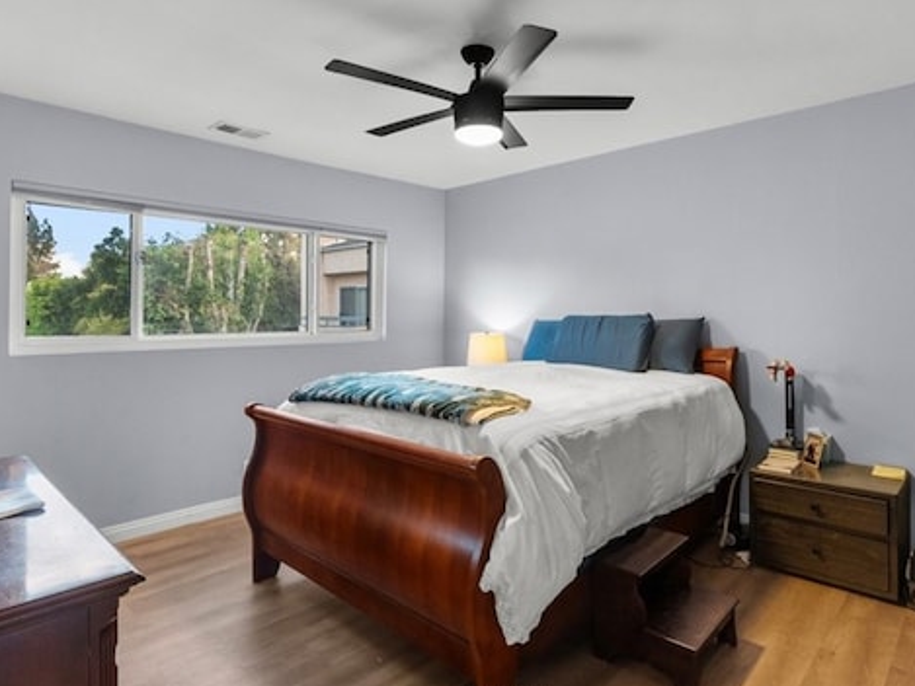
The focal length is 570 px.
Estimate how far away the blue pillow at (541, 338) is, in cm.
392.2
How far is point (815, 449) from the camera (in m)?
2.801
